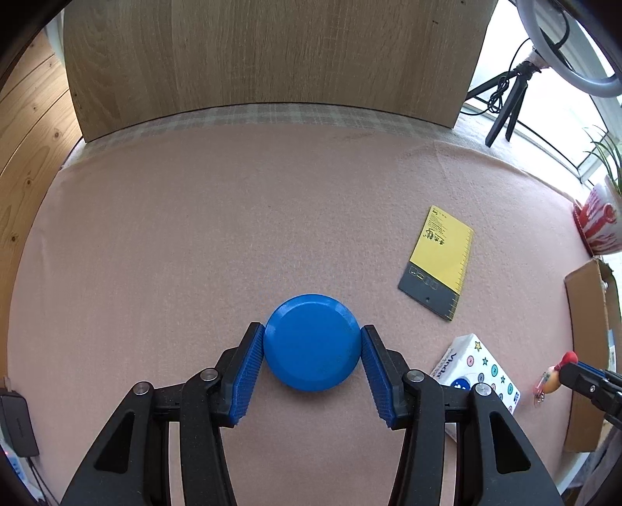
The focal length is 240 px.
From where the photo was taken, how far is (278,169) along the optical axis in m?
0.186

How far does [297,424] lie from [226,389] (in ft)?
0.226

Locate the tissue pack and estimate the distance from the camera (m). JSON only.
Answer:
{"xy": [480, 370], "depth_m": 0.109}

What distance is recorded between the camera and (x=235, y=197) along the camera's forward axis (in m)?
0.170

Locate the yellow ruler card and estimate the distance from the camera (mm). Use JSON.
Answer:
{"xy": [439, 264], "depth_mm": 165}

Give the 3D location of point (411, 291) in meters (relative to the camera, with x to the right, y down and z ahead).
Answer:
(0.068, 0.018, 0.155)

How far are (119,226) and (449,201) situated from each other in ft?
0.981

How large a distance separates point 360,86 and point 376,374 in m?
0.294

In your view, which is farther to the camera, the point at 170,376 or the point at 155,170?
the point at 155,170

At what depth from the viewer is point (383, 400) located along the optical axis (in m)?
0.073

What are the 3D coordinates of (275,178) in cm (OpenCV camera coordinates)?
(-3.0, -7.0, 18.2)

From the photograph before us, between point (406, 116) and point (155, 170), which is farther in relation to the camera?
point (406, 116)

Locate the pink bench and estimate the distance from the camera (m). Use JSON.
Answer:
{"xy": [233, 214], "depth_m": 0.164}

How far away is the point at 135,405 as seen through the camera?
0.053m

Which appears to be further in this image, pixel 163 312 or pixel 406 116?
pixel 406 116

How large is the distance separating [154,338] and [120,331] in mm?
31

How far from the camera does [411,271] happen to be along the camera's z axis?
16.1 cm

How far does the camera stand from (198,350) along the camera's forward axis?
0.124m

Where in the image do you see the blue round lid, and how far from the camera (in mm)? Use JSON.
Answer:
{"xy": [311, 343], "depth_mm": 111}

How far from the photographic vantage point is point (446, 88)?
0.218 meters

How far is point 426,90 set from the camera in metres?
0.224
